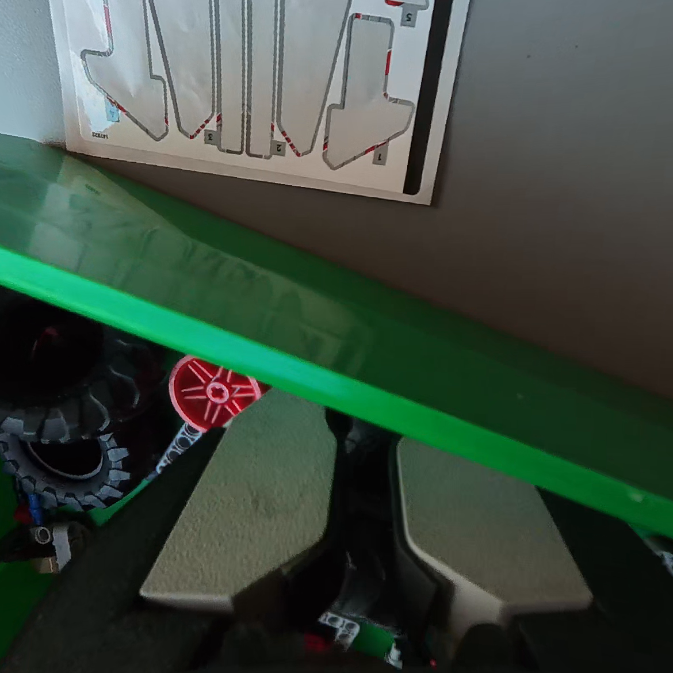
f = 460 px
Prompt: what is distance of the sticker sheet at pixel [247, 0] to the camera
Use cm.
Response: 13.4 cm

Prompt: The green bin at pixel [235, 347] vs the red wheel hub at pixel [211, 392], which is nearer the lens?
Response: The green bin

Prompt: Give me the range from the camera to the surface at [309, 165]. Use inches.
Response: 5.7 in

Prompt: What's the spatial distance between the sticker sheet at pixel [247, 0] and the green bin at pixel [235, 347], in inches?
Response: 4.7 in

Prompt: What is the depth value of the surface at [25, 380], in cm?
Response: 14.0 cm

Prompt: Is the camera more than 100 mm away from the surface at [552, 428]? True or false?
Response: False

